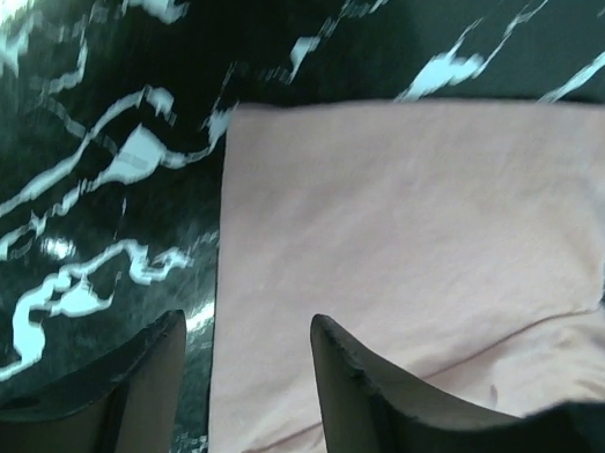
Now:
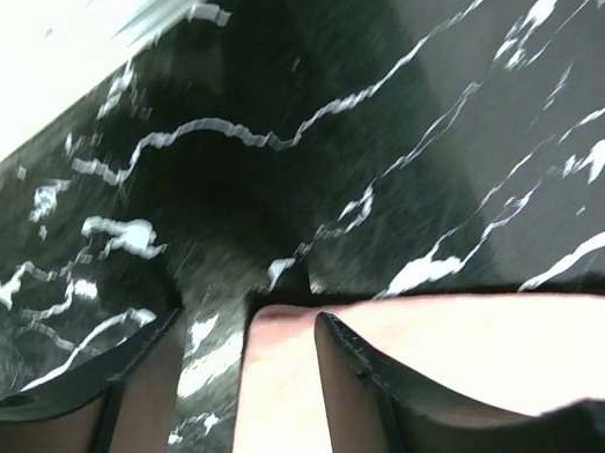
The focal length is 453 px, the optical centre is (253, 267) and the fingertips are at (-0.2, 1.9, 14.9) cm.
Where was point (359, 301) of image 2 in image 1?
[381, 100]
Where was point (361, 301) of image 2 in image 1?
[383, 101]
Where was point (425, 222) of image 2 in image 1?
[450, 8]
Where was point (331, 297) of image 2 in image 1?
[354, 93]
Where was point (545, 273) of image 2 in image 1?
[564, 85]
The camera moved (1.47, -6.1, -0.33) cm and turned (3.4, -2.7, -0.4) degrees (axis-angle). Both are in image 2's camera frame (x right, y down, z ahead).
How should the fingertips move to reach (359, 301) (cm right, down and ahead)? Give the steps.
Match in image 1: (381, 100)
Lens distortion: small
Without the rotation = (381, 100) rotated by (-3.4, 2.7, 0.4) degrees = (403, 129)
Shift in y = 129 - 301 = -172 px
Pixels from centre = 129 - 267 = -138 px
Depth = (focal length * move down - pixels from centre * move ahead) / shift = (453 * (-6.1) - (-138) * (-0.33)) / (-172) = (-2763.3 - 45.54) / (-172) = -2808.84 / (-172) = 16.3 cm
Right of the camera = (x - centre x) * depth / focal length = (359 - 253) * 16.3 / 453 = 3.8 cm
Down from the camera = (y - centre y) * depth / focal length = (301 - 267) * 16.3 / 453 = 1.2 cm
Offset = (right, down, depth) - fingertips = (3.8, 1.2, 16.3) - (-0.2, 1.9, 14.9) = (4.0, -0.7, 1.4) cm
Between the fingers? maybe
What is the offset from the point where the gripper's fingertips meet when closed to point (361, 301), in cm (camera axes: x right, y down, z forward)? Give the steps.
Match in image 1: (383, 101)
Lens distortion: small
Without the rotation = (383, 101) rotated by (-3.4, 2.7, 0.4) degrees = (405, 130)
Shift in y = 130 - 301 = -171 px
Pixels from centre = 130 - 267 = -137 px
Depth = (focal length * move down - pixels from centre * move ahead) / shift = (453 * (-6.1) - (-137) * (-0.33)) / (-171) = (-2763.3 - 45.21) / (-171) = -2808.51 / (-171) = 16.4 cm
Right of the camera = (x - centre x) * depth / focal length = (361 - 253) * 16.4 / 453 = 3.9 cm
Down from the camera = (y - centre y) * depth / focal length = (301 - 267) * 16.4 / 453 = 1.2 cm
Offset = (right, down, depth) - fingertips = (3.9, 1.2, 16.4) - (-0.2, 1.9, 14.9) = (4.1, -0.7, 1.5) cm
Between the fingers? no
